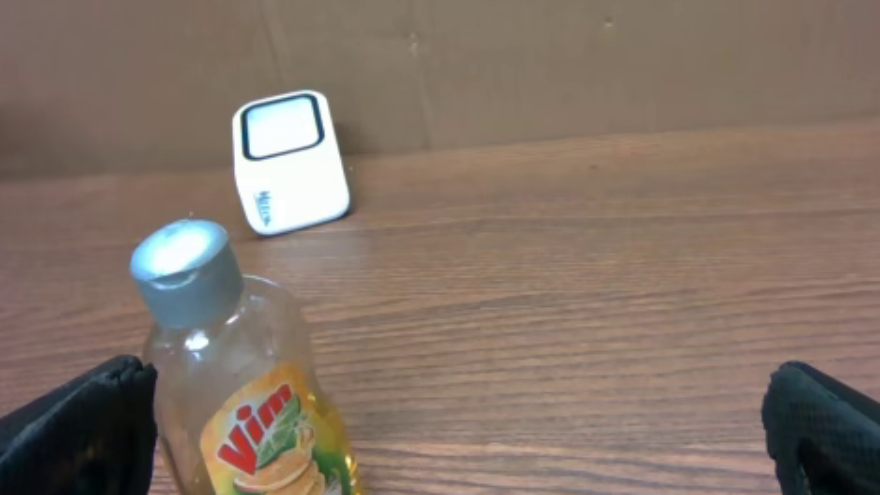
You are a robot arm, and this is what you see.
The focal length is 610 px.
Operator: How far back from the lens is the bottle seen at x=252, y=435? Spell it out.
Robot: Twenty-one centimetres
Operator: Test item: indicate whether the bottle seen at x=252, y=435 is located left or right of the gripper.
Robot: Left
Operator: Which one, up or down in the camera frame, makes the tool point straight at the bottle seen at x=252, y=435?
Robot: Down
